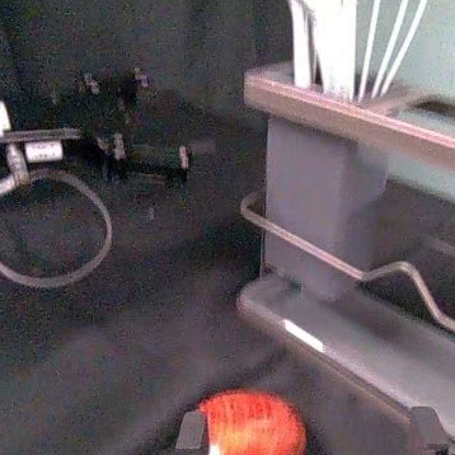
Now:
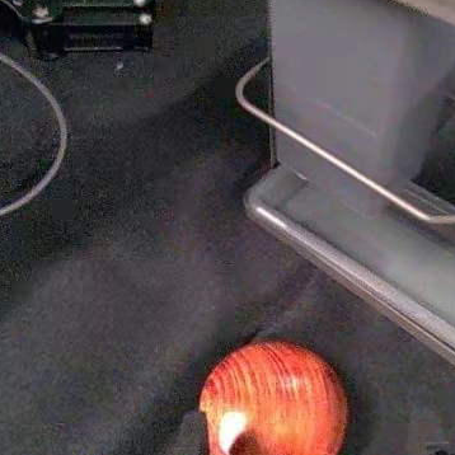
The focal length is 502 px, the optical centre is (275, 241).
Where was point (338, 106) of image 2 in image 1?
[308, 212]
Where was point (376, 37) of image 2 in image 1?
[330, 164]
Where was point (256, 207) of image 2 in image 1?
[245, 301]
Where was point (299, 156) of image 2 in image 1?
[281, 257]
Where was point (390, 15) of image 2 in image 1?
[337, 150]
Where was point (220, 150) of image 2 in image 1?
[221, 270]
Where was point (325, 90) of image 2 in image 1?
[300, 202]
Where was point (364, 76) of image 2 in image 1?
[323, 189]
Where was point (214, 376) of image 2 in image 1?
[202, 404]
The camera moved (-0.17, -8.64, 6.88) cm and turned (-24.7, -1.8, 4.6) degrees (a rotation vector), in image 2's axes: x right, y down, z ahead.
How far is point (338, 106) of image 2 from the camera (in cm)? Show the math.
In image 1: (308, 212)
Lens distortion: small
Without the rotation = (308, 212) rotated by (24.7, 1.8, -4.6) degrees = (317, -30)
Shift in y = -30 - 106 = -136 px
Pixels from centre = -30 - 241 = -271 px
Depth = (focal length · move down - pixels from centre · move ahead) / shift = (502 · (-8.64) - (-271) · 6.88) / (-136) = (-4337.28 - (-1864.48)) / (-136) = -2472.8 / (-136) = 18.2 cm
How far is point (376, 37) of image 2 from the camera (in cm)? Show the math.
In image 1: (330, 164)
Lens distortion: small
Without the rotation = (330, 164) rotated by (24.7, 1.8, -4.6) degrees = (341, -97)
Shift in y = -97 - 37 = -134 px
Pixels from centre = -97 - 241 = -338 px
Depth = (focal length · move down - pixels from centre · move ahead) / shift = (502 · (-8.64) - (-338) · 6.88) / (-134) = (-4337.28 - (-2325.44)) / (-134) = -2011.84 / (-134) = 15.0 cm
